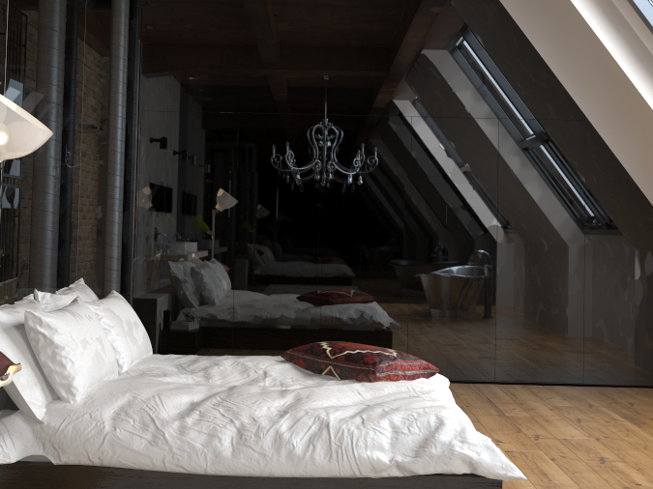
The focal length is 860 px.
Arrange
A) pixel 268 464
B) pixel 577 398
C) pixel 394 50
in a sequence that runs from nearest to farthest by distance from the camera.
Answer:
pixel 268 464 → pixel 577 398 → pixel 394 50

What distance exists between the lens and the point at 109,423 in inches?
132

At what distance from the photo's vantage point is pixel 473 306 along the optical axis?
6.55m

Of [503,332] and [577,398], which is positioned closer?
[577,398]

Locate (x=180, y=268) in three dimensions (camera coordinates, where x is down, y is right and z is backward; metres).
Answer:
(0.18, -1.11, -6.51)

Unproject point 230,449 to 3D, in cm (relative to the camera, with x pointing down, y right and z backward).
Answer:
(78, -37, -332)

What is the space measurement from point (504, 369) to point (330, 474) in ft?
11.5

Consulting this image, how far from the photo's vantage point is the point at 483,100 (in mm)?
6517

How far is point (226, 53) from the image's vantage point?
6484 mm

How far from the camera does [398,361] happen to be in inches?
167

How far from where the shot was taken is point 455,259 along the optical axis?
6536 mm

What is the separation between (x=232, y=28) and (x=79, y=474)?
4.07 m

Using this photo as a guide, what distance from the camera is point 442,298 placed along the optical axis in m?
6.54

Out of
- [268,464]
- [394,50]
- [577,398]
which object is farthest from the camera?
[394,50]

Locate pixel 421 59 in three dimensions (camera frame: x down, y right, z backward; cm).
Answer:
(-142, 72, -651)

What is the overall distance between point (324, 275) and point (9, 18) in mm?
3124

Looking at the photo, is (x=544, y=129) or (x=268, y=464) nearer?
(x=268, y=464)

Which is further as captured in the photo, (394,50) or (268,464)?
(394,50)

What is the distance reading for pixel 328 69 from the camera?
6.50m

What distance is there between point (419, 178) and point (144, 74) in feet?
7.37

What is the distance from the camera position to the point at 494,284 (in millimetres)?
6543

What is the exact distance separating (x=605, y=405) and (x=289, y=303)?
233 centimetres

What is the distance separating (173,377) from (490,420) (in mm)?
2116
